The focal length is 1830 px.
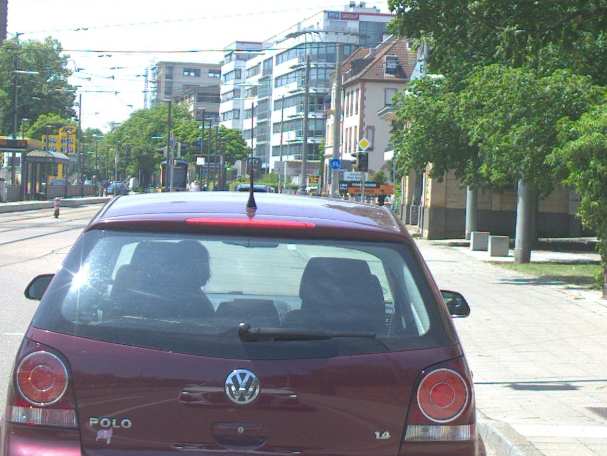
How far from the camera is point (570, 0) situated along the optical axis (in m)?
31.9

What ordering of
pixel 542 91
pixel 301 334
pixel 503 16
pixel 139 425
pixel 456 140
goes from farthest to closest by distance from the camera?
1. pixel 456 140
2. pixel 542 91
3. pixel 503 16
4. pixel 301 334
5. pixel 139 425

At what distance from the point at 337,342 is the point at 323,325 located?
0.26 m

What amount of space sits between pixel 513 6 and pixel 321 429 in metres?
25.0

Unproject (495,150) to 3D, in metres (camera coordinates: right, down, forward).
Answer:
(4.46, -1.80, 42.60)

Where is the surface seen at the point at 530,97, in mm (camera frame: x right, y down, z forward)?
(5168, -2958, 41656)

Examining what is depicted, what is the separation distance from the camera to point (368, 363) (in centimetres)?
561

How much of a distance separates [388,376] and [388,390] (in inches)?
4.7

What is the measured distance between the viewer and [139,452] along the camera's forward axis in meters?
5.53

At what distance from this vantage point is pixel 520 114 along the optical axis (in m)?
40.8

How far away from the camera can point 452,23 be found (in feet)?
97.3

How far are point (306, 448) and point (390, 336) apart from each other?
44 cm

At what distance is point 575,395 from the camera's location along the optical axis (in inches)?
543

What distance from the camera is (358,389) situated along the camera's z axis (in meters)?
5.49

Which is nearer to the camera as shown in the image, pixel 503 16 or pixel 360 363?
pixel 360 363

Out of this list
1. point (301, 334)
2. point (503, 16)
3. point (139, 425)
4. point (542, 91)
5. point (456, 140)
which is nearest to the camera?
point (139, 425)

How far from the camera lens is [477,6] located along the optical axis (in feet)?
101

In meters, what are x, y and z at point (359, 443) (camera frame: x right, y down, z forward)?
(0.17, 0.65, 5.56)

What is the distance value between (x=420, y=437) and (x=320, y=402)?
36 cm

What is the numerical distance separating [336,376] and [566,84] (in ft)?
110

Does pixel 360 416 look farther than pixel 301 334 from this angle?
No

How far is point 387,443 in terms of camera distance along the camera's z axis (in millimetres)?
5599

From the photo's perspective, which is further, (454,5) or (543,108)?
(543,108)
